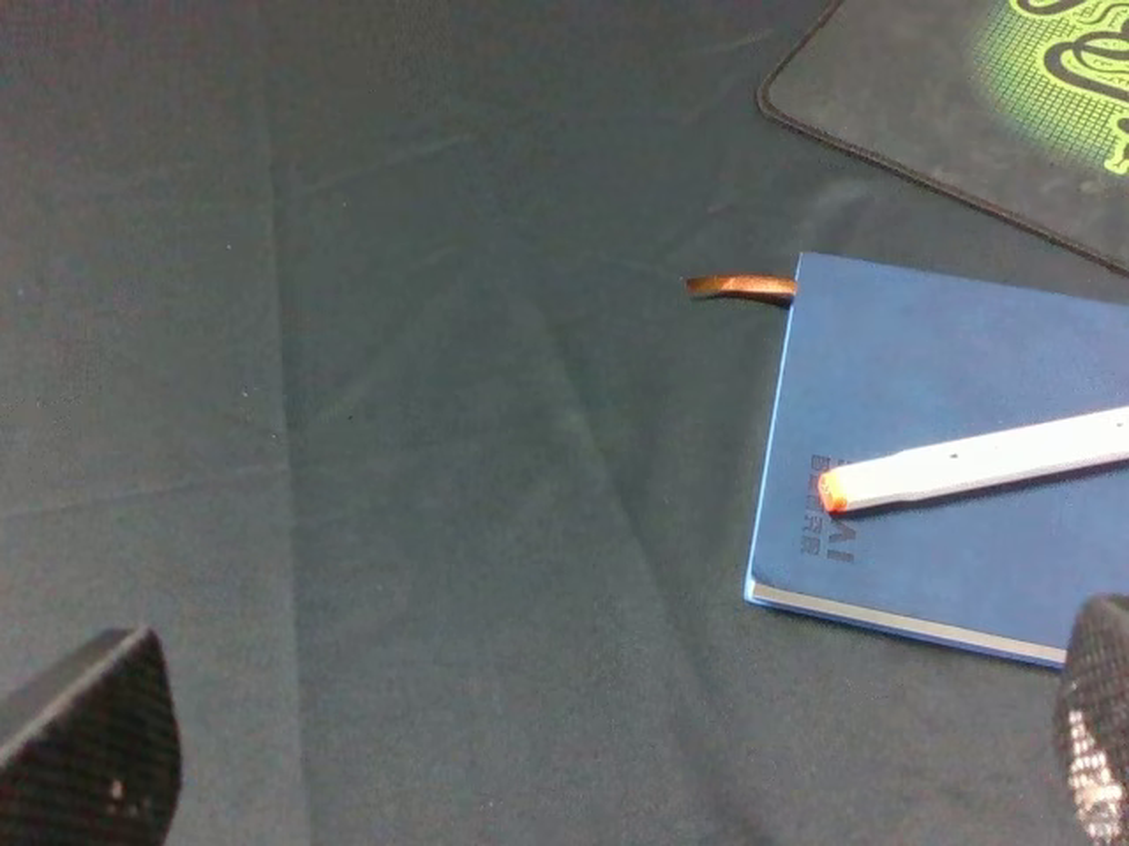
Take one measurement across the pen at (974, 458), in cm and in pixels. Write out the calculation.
True size ≈ 1.8 cm
Endpoints: (971, 438), (980, 488)
Apparent size = √((980 - 971)² + (488 - 438)²) = 51 px
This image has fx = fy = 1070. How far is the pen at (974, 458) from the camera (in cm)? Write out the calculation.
Depth = focal length × true size / apparent size = 1070 × 1.8 / 51 = 37.8 cm
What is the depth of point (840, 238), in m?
0.46
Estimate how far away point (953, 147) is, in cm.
48.6
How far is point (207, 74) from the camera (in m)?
0.52
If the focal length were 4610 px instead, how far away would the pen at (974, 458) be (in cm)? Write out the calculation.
Depth = focal length × true size / apparent size = 4610 × 1.8 / 51 = 162.7 cm
